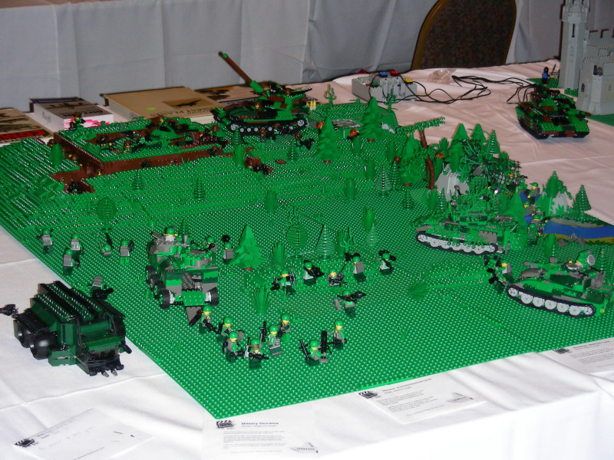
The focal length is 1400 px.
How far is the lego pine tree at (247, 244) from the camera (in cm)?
231.7
